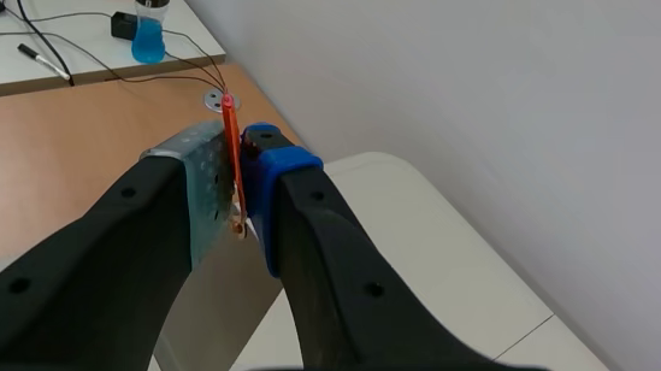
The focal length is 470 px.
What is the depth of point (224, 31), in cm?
111.2
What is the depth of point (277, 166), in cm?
10.3
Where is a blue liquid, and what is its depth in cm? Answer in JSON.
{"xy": [148, 48], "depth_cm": 99.6}
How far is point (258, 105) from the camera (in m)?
1.002
